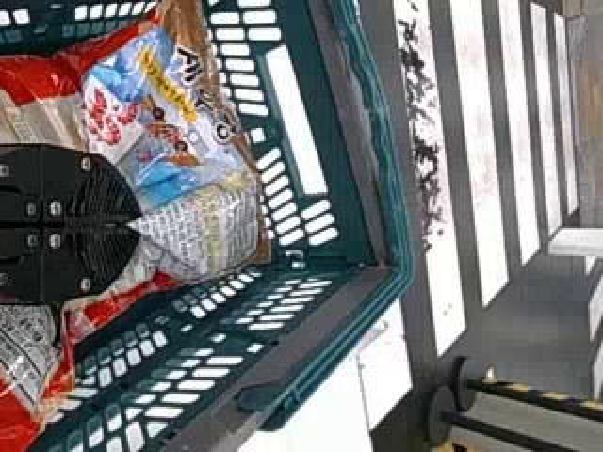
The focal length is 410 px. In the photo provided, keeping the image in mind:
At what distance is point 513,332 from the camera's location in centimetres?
341.4

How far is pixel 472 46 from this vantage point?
9.280ft

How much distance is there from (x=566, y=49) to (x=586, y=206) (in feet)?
6.46

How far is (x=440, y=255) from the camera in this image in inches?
94.65

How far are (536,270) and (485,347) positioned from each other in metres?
1.39

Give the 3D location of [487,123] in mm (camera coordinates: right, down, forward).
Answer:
(1305, -730, 3011)

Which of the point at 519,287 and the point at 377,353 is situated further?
the point at 519,287

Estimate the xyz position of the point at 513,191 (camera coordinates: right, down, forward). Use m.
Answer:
(1.686, -0.281, 3.426)

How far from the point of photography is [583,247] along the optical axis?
13.645 ft

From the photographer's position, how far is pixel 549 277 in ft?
14.01

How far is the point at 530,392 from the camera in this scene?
7.959 ft

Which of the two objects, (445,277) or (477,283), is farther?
(477,283)

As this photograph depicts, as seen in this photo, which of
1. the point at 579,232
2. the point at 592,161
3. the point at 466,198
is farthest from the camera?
the point at 592,161

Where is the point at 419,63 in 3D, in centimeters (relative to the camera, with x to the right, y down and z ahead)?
(62.6, -87.7, 224.8)

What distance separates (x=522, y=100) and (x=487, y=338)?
2.07m

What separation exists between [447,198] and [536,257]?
1972 millimetres

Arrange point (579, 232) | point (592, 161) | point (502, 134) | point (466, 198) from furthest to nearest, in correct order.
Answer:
point (592, 161) > point (579, 232) > point (502, 134) > point (466, 198)

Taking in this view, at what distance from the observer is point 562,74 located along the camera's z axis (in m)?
4.85

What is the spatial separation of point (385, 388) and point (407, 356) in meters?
0.24

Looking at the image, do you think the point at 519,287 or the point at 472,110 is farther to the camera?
the point at 519,287

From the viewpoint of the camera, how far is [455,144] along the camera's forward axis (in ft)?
8.48

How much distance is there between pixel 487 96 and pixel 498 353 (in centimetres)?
186.5

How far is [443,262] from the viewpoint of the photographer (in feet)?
8.02
